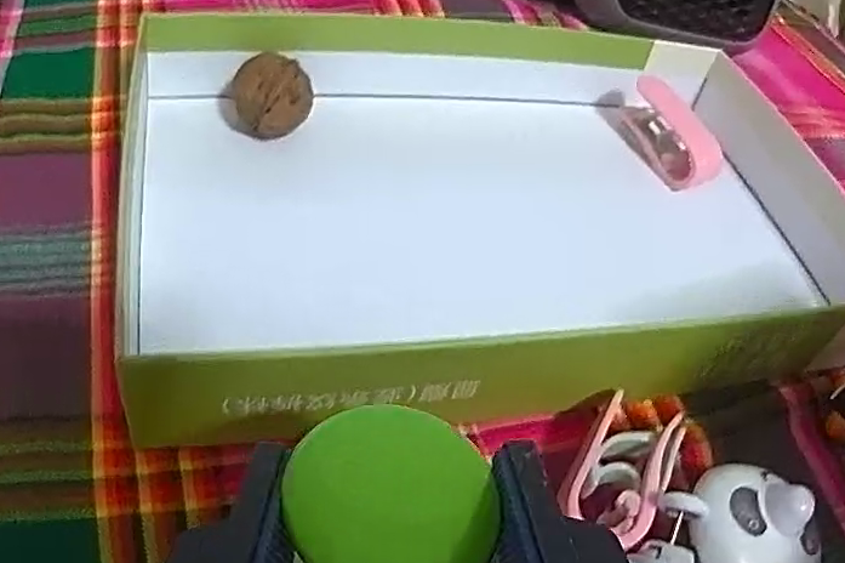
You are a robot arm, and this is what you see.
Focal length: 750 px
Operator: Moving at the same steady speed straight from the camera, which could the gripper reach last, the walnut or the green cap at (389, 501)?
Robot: the walnut
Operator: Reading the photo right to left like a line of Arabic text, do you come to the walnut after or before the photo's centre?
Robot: after
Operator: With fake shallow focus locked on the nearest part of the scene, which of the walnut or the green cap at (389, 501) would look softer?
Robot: the walnut
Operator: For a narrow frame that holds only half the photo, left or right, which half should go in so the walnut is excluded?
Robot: right
